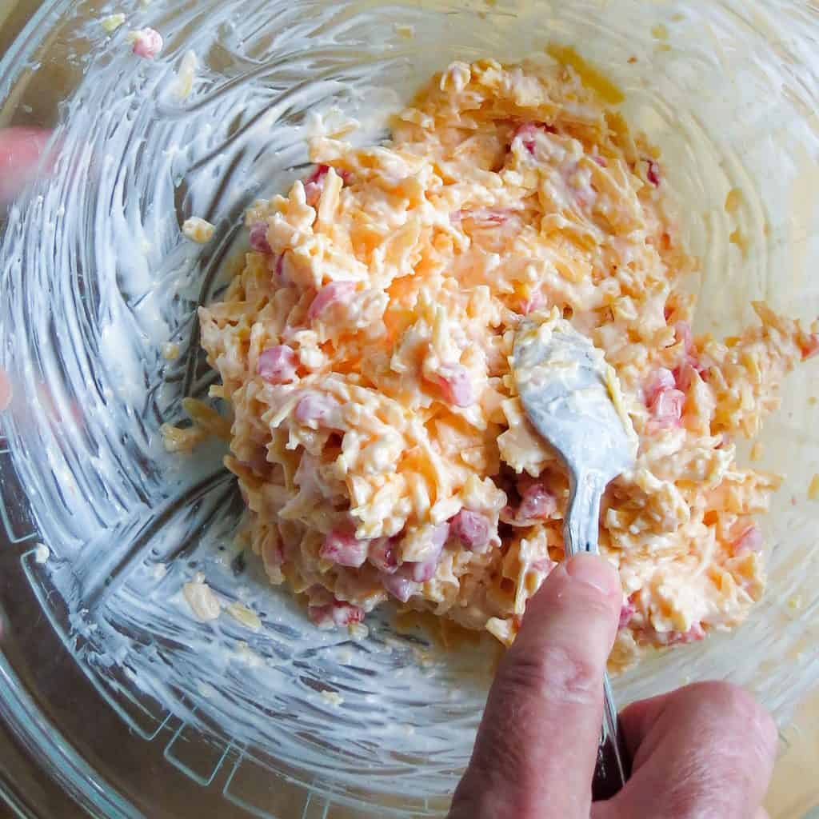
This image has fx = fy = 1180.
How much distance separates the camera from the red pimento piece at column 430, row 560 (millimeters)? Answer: 264 millimeters
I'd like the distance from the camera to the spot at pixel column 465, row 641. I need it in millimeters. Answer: 301 millimeters
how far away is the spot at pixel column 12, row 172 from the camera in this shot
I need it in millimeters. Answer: 277 millimeters
